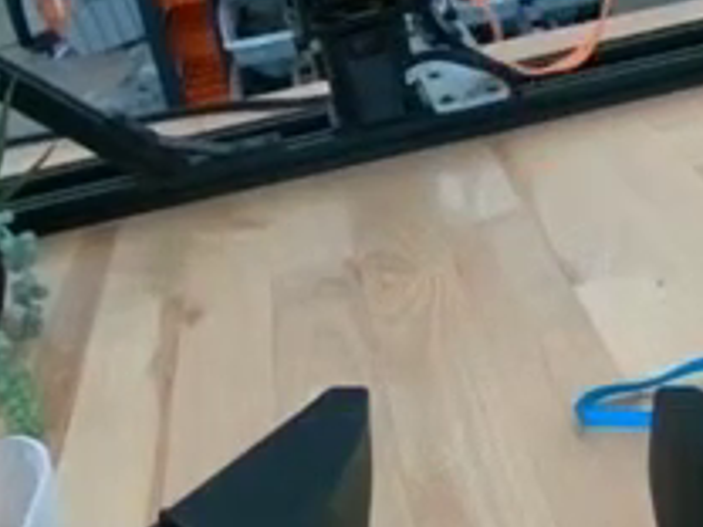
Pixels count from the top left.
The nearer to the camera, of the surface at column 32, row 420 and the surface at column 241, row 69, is the surface at column 32, row 420.
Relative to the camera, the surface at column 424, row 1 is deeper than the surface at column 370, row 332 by 16.9 cm.
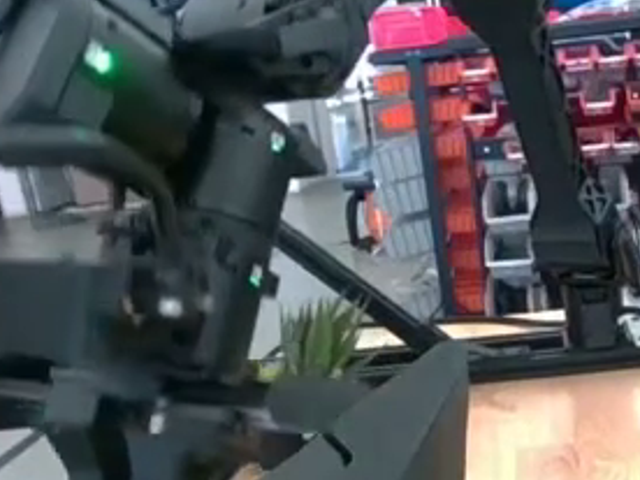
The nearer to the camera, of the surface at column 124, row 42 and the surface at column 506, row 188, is the surface at column 124, row 42.
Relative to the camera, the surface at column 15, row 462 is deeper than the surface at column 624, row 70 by 76.0 cm.
